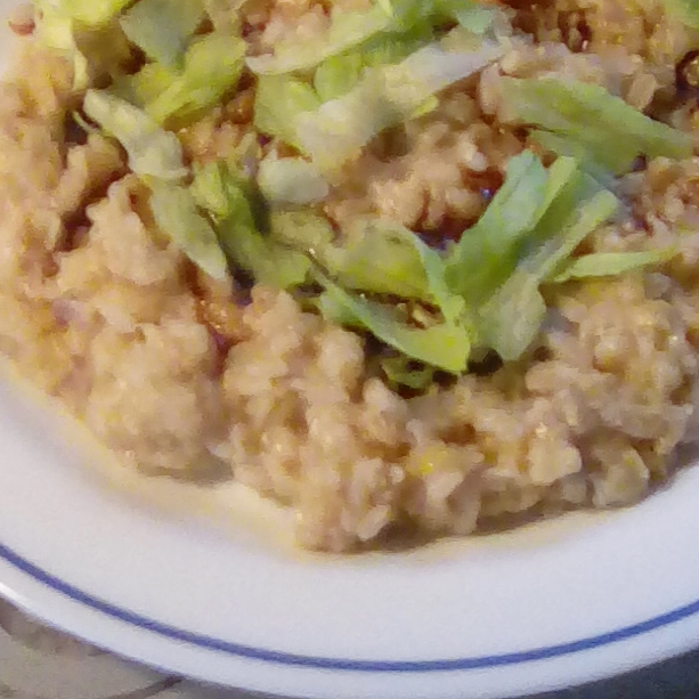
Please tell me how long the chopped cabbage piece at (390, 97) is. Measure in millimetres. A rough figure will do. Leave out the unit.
51

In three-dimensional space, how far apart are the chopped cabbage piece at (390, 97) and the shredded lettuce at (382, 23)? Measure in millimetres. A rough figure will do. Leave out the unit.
19

